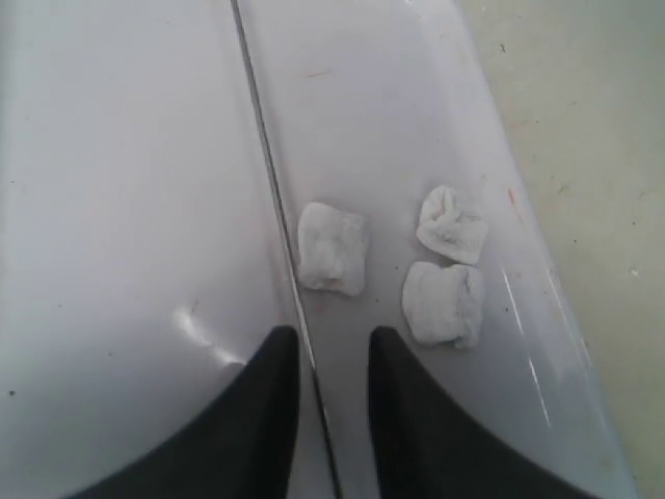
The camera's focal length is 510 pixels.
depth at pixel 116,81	16.1 cm
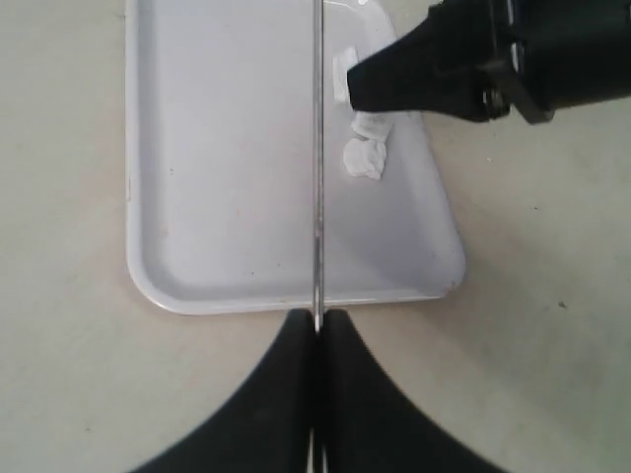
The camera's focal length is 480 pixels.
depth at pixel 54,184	24.8 cm
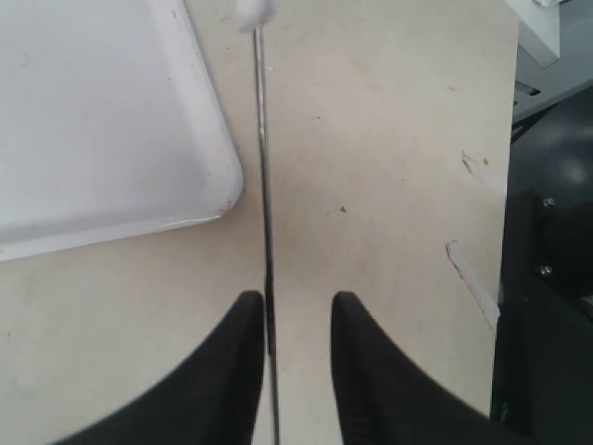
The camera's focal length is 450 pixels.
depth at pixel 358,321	9.9 cm
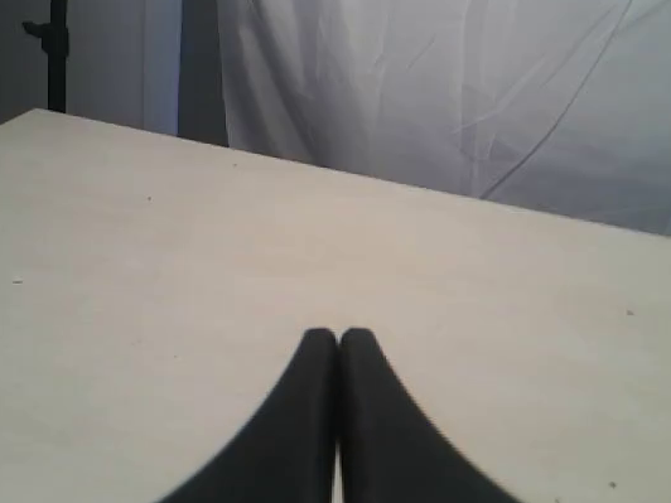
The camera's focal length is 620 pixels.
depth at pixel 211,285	43.8 cm
